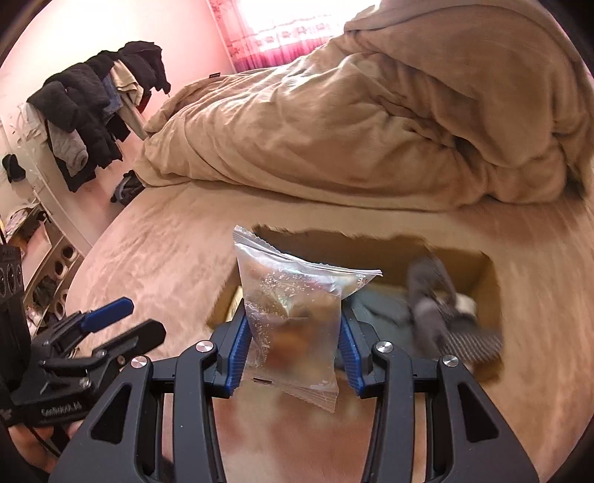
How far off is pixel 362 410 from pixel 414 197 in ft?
0.970

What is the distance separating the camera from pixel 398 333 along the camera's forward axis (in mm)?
161

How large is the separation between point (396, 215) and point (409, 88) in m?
0.196

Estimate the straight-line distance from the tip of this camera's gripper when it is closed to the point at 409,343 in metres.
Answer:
0.103

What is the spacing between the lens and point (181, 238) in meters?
0.399

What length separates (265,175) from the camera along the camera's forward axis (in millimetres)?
394

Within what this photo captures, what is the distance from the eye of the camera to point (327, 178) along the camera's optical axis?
13.41 inches

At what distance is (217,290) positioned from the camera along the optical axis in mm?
293

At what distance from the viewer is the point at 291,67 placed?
1.670ft

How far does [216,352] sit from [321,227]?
0.895ft

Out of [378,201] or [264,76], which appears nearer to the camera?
[378,201]

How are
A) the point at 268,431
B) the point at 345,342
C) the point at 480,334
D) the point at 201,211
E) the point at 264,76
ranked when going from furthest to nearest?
the point at 264,76
the point at 201,211
the point at 268,431
the point at 480,334
the point at 345,342

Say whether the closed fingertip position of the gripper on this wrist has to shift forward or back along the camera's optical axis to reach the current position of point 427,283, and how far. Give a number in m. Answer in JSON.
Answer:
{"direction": "forward", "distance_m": 0.039}

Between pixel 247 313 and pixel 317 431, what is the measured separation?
0.160m

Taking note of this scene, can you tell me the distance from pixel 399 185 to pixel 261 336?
0.998 feet

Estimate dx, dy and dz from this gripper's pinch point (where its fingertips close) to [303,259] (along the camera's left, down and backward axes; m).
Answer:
(-0.010, -0.019, -0.126)

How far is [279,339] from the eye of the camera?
93 mm

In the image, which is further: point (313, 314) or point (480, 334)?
point (480, 334)

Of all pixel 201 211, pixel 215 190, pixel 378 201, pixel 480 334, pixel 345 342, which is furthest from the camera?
pixel 215 190

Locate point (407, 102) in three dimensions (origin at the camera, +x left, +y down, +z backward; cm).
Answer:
(-16.8, -20.9, -26.0)

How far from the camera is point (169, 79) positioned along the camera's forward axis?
1522 mm

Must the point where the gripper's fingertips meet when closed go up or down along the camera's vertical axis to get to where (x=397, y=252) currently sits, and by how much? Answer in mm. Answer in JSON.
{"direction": "up", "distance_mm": 28}

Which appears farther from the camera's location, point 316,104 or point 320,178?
point 320,178

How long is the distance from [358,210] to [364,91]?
18.1cm

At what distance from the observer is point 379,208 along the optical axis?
1.086ft

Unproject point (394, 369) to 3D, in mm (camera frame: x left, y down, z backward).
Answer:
(-32, 40, -60)

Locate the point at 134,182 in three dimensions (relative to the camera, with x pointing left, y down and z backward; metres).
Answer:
(1.110, -0.427, -1.282)
